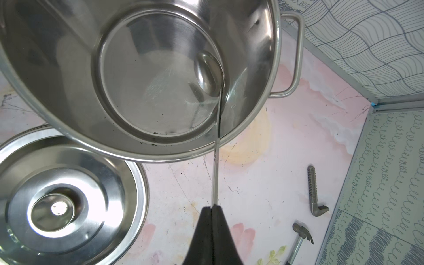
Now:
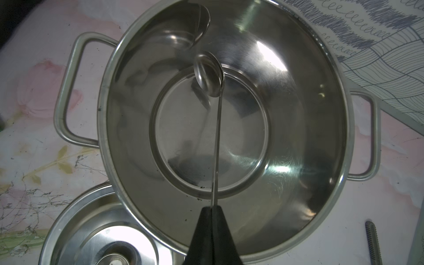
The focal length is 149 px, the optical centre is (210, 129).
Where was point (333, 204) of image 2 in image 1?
[256, 114]
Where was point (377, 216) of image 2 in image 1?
[317, 162]
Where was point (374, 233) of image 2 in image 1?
[313, 175]
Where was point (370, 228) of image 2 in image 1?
[310, 171]
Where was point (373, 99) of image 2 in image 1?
[300, 19]
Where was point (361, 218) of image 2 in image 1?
[304, 163]
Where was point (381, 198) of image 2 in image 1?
[322, 146]
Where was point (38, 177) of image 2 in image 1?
out of view
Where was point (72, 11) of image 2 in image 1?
out of view
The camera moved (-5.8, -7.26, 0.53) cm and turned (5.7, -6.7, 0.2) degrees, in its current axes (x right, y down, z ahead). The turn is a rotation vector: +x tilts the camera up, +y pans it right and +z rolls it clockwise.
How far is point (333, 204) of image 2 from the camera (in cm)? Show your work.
Match in image 1: (256, 114)
Lens distortion: small, but non-square pixels can throw off triangulation
Depth ≈ 15.6 cm
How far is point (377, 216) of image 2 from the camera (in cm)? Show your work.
Match in image 1: (317, 162)
Lens distortion: small, but non-square pixels can throw off triangulation
Depth ≈ 34.9 cm
